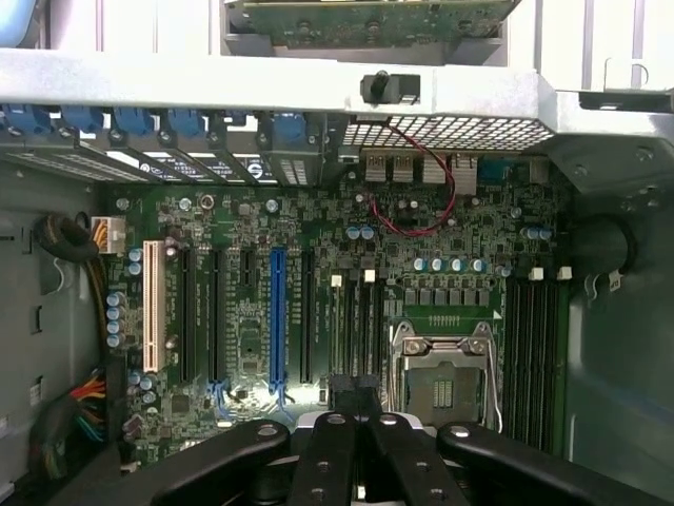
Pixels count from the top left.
Prompt: Tell me if the point at 38,402 is nearer to the camera than 0.5 meters.
1) No
2) Yes
Response: 2)

Prompt: What's the range from the camera to the point at 462,73?
1) 0.137 meters
2) 0.076 meters
Response: 1)

Prompt: The point at 99,251 is how far from the socket near 442,383?
1) 0.384 meters
2) 0.245 meters
Response: 2)

Prompt: Which one's further back, the point at 265,488 or the socket near 442,383?
1) the socket near 442,383
2) the point at 265,488
Response: 1)

